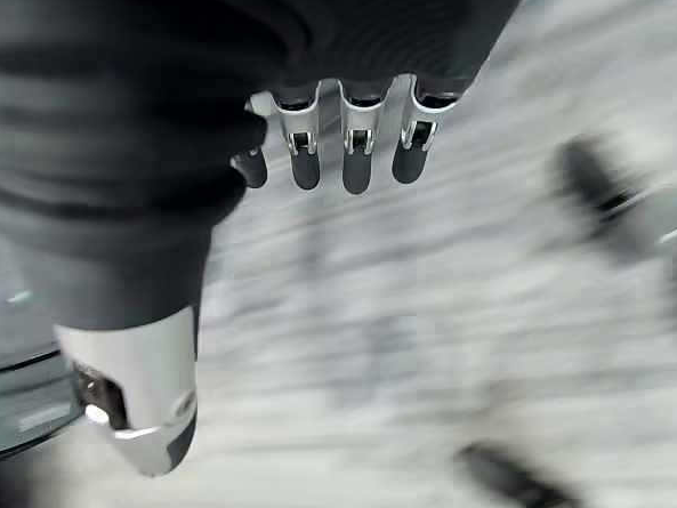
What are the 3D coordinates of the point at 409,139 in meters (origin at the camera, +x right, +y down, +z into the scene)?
(0.029, -0.046, 0.153)

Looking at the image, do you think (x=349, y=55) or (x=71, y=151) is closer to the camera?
(x=71, y=151)

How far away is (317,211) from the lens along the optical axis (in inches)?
26.16

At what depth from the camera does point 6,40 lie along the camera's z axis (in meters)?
0.04

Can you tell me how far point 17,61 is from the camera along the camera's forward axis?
0.122 feet

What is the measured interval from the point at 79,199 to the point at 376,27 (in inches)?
1.97

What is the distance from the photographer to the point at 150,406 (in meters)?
0.07

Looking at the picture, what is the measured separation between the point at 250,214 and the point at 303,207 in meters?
0.12

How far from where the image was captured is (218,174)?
2.19 inches

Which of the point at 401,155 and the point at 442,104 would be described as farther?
the point at 401,155

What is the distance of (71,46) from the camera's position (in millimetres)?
38

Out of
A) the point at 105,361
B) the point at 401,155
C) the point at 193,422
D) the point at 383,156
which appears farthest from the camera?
the point at 383,156

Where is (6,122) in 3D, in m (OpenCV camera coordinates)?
(-0.037, -0.015, 0.040)

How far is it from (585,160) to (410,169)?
458 millimetres

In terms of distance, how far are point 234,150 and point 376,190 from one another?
581 millimetres

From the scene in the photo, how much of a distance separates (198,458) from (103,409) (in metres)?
0.85

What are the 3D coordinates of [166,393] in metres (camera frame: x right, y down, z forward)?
(-0.033, 0.027, 0.067)

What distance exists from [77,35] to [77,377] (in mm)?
54

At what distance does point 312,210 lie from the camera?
2.195ft

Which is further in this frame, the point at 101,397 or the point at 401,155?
the point at 401,155

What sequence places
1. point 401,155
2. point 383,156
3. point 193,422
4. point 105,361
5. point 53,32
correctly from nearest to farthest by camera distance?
point 53,32, point 105,361, point 193,422, point 401,155, point 383,156

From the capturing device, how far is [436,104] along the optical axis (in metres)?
0.12

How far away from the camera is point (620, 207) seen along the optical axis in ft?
1.63
